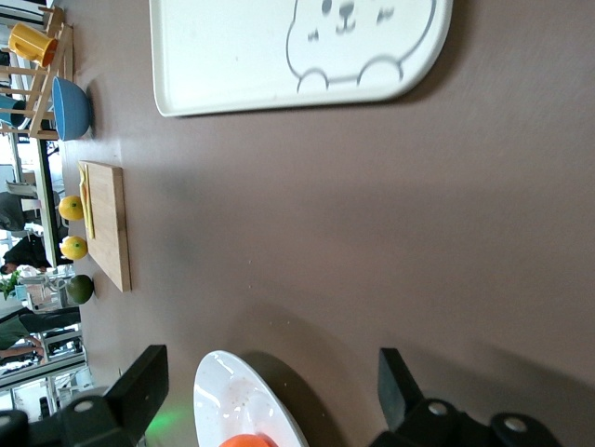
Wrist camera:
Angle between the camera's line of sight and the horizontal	39 deg
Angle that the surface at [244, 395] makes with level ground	15 deg
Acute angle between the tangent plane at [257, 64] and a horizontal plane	1 deg
